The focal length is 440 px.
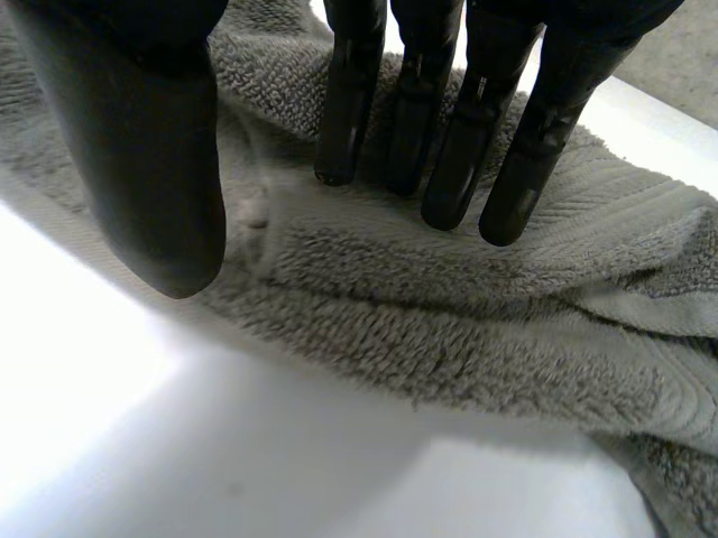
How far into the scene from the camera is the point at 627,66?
22.15 inches

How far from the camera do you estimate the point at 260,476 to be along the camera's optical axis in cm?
10.7

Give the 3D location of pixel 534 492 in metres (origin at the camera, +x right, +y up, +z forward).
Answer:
(0.051, -0.064, 0.124)

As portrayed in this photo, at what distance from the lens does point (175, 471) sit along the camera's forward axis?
0.103 meters

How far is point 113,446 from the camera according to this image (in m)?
0.103

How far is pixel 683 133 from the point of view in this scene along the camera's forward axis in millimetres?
479

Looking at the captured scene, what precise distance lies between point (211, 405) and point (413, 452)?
0.055 metres

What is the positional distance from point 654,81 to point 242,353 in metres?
0.645

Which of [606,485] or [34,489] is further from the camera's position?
[606,485]

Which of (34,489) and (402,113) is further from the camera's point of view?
(402,113)

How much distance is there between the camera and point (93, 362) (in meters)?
0.111

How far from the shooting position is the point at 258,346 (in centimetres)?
12.3

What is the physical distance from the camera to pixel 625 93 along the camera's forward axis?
1.727 ft

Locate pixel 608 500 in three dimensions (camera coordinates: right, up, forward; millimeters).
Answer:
(74, -68, 127)

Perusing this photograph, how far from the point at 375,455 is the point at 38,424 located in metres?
0.081

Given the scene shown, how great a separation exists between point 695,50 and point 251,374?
64.8cm

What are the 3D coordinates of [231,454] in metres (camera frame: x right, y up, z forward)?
(-0.030, -0.047, 0.108)

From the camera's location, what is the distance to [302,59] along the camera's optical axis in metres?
0.136

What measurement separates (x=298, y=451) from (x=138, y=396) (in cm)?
4.3

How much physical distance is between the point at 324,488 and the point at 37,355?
79 millimetres

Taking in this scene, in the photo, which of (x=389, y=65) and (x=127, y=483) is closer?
(x=127, y=483)
